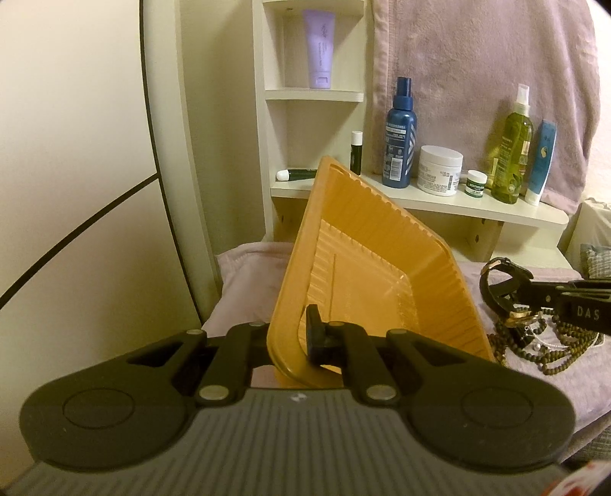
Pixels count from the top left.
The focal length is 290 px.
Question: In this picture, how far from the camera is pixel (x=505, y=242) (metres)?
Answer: Pixel (x=505, y=242) sits about 0.435 metres away.

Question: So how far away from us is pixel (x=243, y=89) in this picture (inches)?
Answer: Maybe 15.6 inches.

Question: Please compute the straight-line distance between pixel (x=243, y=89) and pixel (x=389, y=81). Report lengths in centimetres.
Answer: Around 22.3 centimetres, point to point.

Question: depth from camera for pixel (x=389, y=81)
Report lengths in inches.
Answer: Somewhere near 13.3 inches.

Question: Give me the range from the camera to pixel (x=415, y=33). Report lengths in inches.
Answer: Around 11.4 inches.

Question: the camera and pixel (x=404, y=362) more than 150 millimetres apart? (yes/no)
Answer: no

